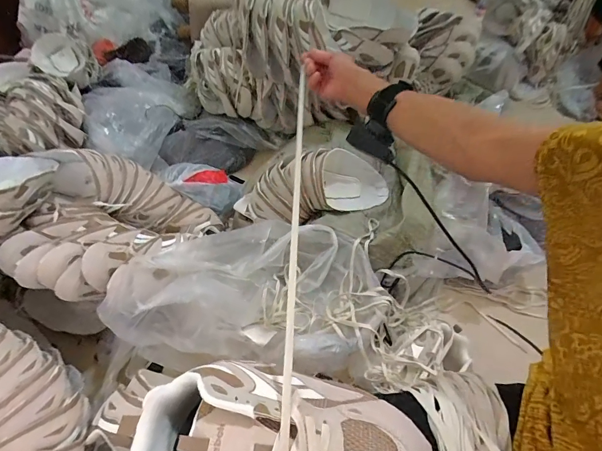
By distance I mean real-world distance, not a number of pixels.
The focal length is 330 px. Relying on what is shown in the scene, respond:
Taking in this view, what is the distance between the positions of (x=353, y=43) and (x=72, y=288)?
3.071ft

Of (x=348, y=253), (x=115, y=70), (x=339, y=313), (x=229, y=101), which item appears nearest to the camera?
(x=339, y=313)

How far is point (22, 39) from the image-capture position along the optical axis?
1.483m

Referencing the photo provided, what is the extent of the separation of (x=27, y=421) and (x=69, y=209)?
0.402 metres

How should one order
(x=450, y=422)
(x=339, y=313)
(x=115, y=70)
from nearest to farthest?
(x=450, y=422) → (x=339, y=313) → (x=115, y=70)

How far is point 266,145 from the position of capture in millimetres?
1156

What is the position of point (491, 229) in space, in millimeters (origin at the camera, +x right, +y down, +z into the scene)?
(468, 11, 813)

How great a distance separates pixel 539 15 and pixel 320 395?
1.887 metres

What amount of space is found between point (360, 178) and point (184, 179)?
518mm

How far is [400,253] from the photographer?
0.785 m

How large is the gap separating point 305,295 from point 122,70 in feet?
3.487

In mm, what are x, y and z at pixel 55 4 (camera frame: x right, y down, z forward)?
(-1071, -964, 1440)

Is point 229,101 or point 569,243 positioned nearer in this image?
point 569,243

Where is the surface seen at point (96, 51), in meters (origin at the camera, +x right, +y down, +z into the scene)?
(-0.929, -0.791, 1.501)

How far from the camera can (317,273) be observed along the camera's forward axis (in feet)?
2.588

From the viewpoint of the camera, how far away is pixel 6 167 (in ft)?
2.354

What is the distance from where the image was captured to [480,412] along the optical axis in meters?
0.315

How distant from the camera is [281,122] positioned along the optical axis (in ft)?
3.685

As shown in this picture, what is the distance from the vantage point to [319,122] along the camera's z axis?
3.650 ft

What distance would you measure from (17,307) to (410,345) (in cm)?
89.1

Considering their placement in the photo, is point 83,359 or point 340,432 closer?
point 340,432

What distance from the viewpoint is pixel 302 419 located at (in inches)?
11.32

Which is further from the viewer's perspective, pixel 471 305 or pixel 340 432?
pixel 471 305
